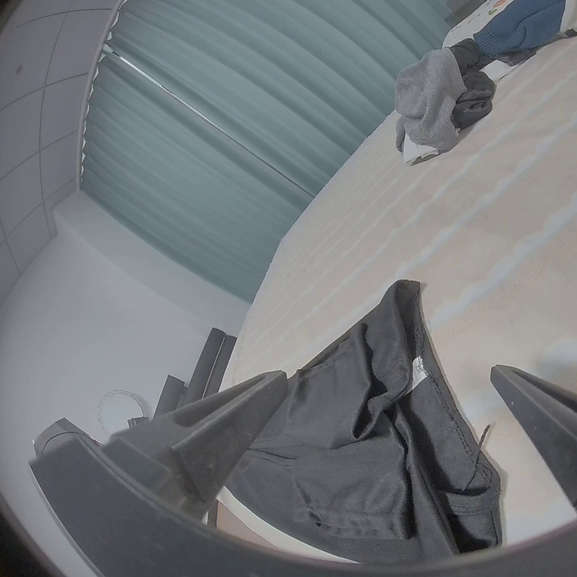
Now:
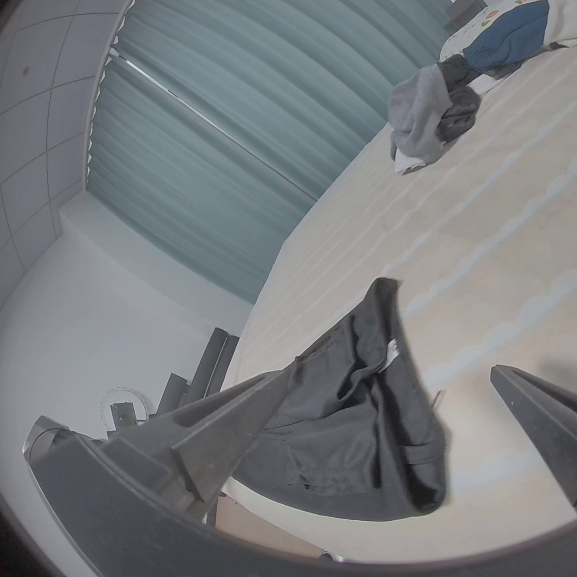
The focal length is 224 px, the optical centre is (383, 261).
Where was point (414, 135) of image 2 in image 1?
[427, 120]
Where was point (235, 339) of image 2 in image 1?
[232, 339]
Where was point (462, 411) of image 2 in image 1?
[518, 448]
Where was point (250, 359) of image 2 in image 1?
[248, 364]
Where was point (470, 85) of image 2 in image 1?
[483, 71]
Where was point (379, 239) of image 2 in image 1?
[390, 235]
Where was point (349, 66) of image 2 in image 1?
[347, 58]
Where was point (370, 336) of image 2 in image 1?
[389, 352]
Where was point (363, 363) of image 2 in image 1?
[382, 386]
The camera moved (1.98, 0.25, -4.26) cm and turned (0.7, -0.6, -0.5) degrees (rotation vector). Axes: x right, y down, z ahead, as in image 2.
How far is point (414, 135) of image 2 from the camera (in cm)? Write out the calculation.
Same point in image 1: (427, 120)
Lens distortion: too large to triangulate
Depth ≈ 34.1 cm
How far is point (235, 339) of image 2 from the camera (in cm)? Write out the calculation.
Same point in image 1: (232, 339)
Lens distortion: too large to triangulate
Depth ≈ 205.5 cm
